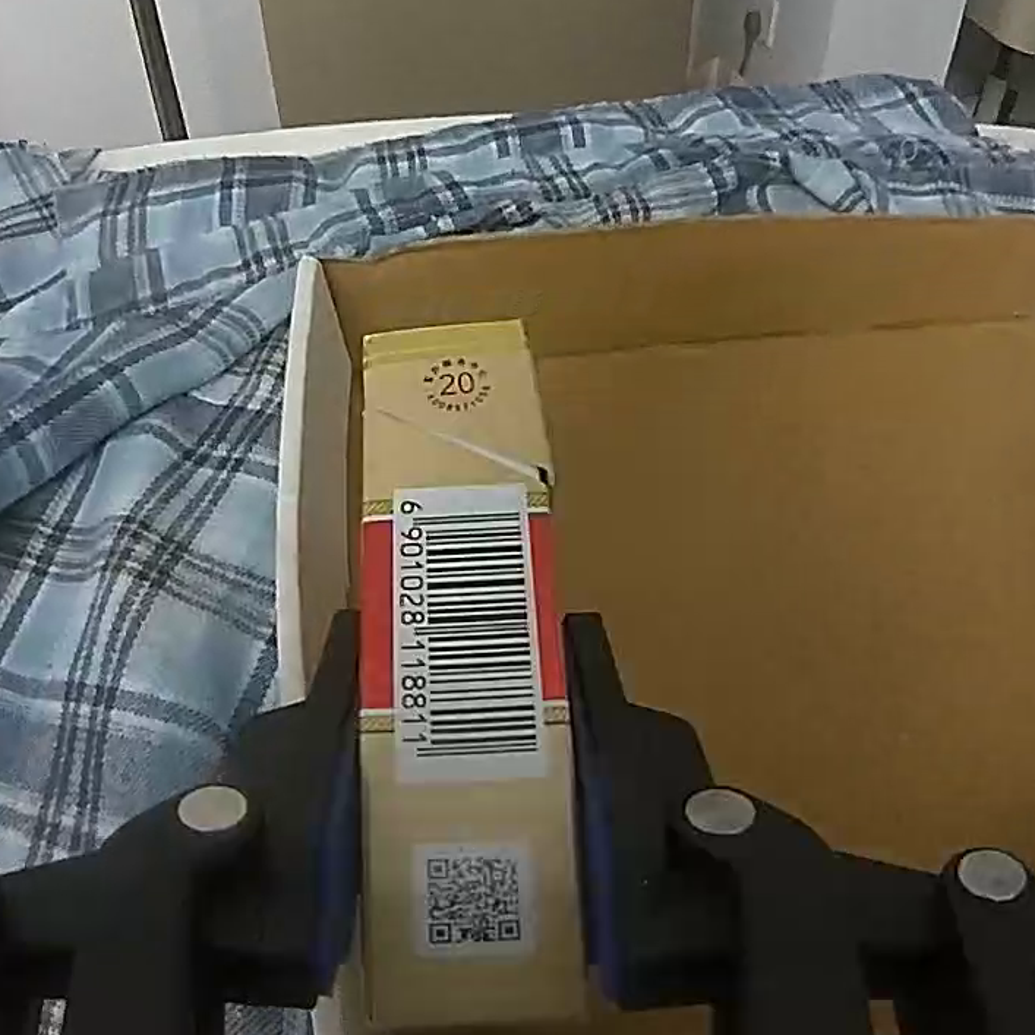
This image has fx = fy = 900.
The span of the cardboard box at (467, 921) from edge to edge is 2.2 cm.
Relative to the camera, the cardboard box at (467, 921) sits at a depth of 8.0 cm.
